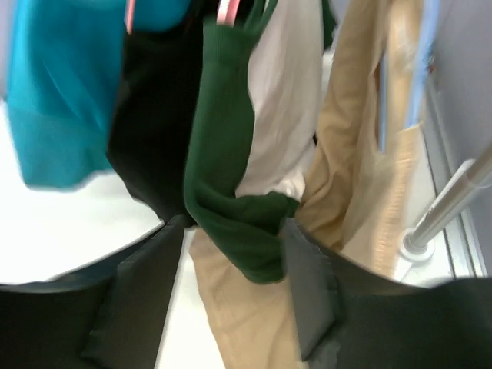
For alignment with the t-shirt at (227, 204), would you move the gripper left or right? Left.
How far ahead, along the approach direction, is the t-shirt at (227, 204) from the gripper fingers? ~8.7 cm.
